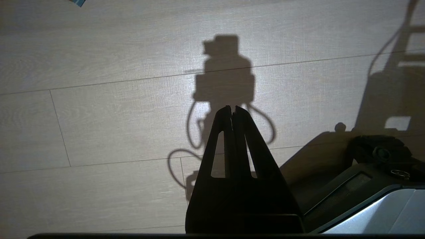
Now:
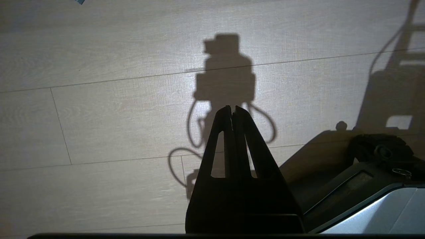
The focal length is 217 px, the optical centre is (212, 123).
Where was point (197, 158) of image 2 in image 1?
[196, 159]
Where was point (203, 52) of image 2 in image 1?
[202, 54]
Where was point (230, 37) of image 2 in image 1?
[229, 39]
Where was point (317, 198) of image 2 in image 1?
[316, 199]
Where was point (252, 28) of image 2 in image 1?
[251, 30]
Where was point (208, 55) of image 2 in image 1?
[207, 57]
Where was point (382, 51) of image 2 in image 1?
[381, 53]
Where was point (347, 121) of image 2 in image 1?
[345, 122]
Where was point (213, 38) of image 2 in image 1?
[212, 39]
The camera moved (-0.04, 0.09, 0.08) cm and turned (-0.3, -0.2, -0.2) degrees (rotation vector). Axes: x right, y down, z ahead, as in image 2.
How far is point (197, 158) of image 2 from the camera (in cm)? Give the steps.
In image 1: (196, 159)
Lens distortion: small
With the camera's turn undone = (196, 159) rotated by (0.3, 0.2, 0.2) degrees = (197, 158)
Parallax in x = 197 - 197 = 0 px, too small to triangulate
Estimated depth ≈ 53.5 cm
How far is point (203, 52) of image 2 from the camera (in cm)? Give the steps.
In image 1: (202, 54)
Lens distortion: small
With the camera's turn undone = (202, 54) rotated by (0.3, 0.2, 0.2) degrees = (203, 53)
Parallax in y = 53 - 52 = 1 px, too small to triangulate
Estimated depth ≈ 47.5 cm
